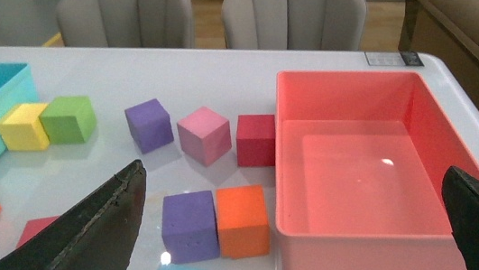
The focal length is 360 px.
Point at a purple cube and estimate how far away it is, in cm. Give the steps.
Pixel: (188, 217)
Opposite edges: (184, 193), (193, 261)
Span in the image = √((193 - 184)² + (261 - 193)²) = 69 px
Physical span ≈ 8.3 cm
Distance from the camera = focal length · physical span / span in the image = 360 · 8.3 / 69 = 43.3 cm
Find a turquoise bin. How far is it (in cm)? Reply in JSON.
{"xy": [4, 86], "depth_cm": 61.5}
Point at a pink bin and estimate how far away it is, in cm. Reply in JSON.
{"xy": [367, 143], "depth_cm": 62.8}
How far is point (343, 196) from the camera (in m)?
0.527
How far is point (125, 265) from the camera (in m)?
0.089
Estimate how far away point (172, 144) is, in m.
0.637
